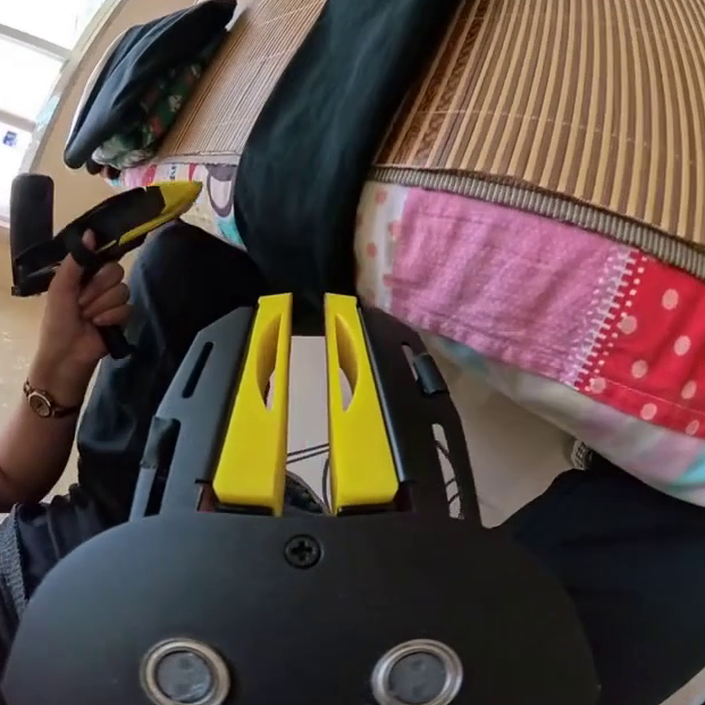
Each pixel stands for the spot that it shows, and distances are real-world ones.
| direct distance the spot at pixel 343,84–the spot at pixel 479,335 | 19.8 centimeters. |
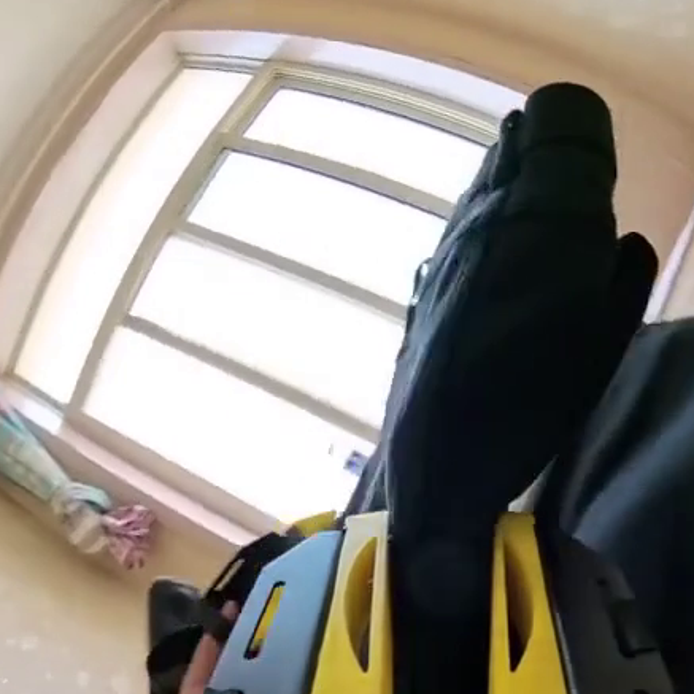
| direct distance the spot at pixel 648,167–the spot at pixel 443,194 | 74.0 centimeters. |
